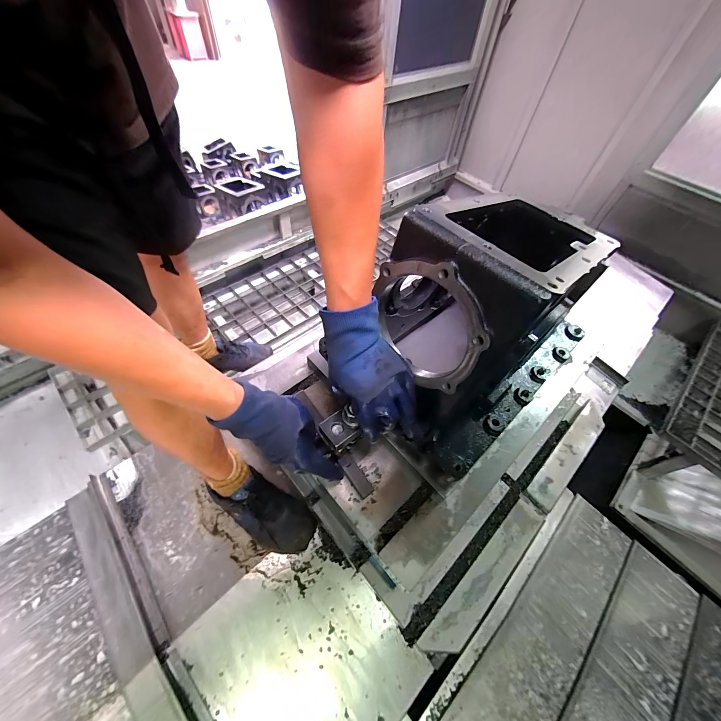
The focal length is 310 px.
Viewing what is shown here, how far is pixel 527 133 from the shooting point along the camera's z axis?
58.44 inches

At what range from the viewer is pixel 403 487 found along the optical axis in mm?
435

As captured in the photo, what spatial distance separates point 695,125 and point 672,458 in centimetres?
121.4

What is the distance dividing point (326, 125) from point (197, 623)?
75.5 centimetres

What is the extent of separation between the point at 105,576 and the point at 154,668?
19.1 cm

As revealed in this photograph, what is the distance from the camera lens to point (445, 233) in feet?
0.966

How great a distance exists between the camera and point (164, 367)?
0.289 meters

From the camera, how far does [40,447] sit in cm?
94.5

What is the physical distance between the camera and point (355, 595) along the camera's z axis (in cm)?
58.8

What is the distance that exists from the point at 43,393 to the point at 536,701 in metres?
1.602

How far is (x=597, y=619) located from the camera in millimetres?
800

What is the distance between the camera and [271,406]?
36.3 cm

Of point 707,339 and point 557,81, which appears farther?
point 557,81

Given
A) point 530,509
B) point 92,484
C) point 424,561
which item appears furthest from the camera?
point 92,484

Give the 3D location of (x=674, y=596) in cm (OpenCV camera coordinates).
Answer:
(85.6, 64.2, 84.0)

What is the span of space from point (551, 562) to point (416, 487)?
0.757 meters

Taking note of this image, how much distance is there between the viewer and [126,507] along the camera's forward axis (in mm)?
648

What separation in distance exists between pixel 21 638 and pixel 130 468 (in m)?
0.293

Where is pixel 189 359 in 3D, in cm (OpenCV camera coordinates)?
(-17.6, -0.1, 31.6)

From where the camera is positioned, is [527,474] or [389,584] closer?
[389,584]

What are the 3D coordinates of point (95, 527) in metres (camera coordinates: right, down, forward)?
(-0.544, 0.342, 0.633)

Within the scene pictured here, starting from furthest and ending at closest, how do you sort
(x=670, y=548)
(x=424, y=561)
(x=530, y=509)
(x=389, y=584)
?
(x=670, y=548)
(x=530, y=509)
(x=389, y=584)
(x=424, y=561)

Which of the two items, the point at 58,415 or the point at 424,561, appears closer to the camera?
the point at 424,561
